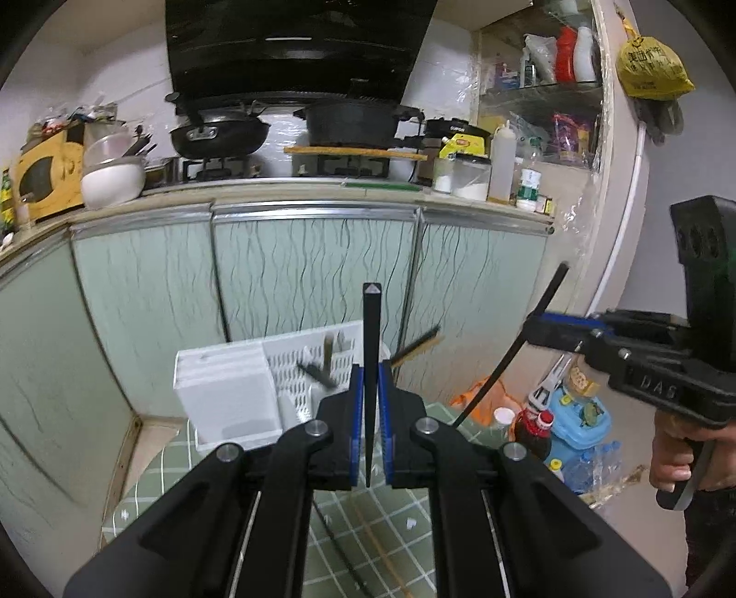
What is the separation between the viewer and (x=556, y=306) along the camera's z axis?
0.696m

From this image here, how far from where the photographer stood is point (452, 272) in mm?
674

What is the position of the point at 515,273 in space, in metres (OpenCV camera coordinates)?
(0.425, -0.091, 0.728)

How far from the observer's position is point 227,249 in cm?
54.6

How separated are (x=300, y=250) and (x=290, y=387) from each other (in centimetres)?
32.2

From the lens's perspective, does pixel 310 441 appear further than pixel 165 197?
No

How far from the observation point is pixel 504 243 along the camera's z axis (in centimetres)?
67.4

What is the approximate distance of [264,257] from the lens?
1.884 ft

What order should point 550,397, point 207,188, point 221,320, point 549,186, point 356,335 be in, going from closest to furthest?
1. point 356,335
2. point 207,188
3. point 221,320
4. point 549,186
5. point 550,397

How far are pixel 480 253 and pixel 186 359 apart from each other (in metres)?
0.659

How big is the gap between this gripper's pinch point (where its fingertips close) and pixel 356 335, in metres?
0.247

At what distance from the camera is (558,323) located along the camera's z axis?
141 millimetres

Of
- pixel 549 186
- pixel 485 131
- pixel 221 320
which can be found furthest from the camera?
pixel 485 131

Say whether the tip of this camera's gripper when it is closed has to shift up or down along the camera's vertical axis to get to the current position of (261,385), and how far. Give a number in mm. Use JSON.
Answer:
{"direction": "down", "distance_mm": 48}

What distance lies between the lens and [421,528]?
0.908 feet

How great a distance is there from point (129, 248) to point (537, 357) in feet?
3.853

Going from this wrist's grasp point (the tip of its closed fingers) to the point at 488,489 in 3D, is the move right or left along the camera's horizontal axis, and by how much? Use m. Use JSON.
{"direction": "right", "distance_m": 0.034}

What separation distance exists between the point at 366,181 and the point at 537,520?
70.5 cm

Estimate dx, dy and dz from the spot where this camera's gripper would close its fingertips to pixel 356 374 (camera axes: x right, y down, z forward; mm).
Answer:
(-4, -6, -15)

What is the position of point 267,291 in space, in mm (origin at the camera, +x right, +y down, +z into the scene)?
(-227, -30, 612)

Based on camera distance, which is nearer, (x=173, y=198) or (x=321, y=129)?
(x=173, y=198)

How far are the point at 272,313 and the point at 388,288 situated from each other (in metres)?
0.280

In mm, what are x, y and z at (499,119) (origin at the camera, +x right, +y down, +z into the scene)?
(533, -748, 873)

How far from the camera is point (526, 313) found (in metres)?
0.818

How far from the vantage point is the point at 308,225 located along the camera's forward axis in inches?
22.22

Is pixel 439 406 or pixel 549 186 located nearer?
pixel 439 406

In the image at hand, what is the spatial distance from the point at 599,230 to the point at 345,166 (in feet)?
2.525
